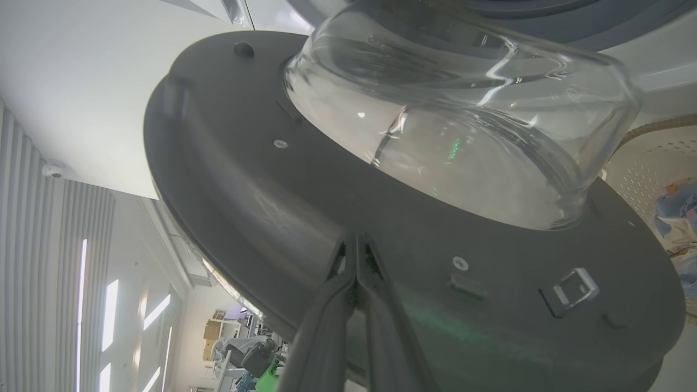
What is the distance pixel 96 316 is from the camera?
243.1 centimetres

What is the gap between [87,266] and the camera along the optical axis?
2267mm

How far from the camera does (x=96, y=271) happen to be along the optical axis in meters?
2.370

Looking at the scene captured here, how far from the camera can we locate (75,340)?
2.239 meters

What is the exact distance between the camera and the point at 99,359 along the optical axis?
2.527 meters

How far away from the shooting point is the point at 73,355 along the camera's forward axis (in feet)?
7.303

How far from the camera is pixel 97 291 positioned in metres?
2.408
